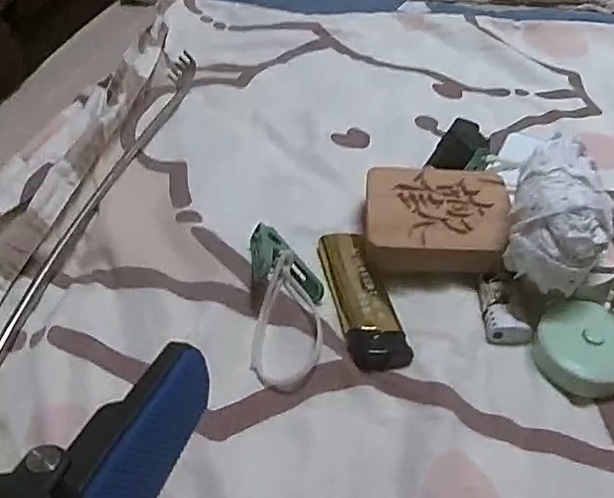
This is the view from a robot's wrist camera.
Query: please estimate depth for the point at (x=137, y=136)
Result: 13.0 in
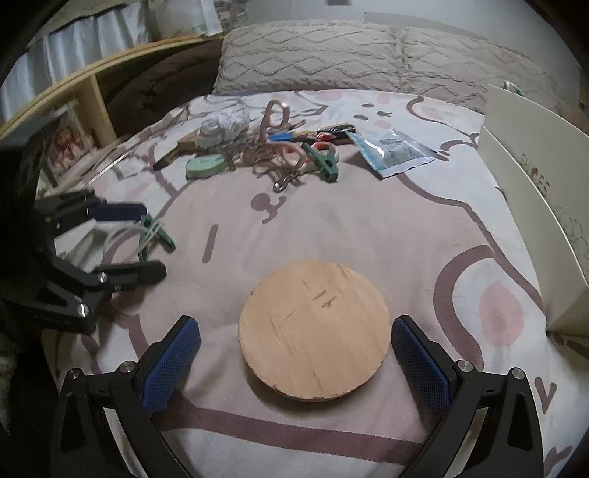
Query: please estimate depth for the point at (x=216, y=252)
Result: 5.8 in
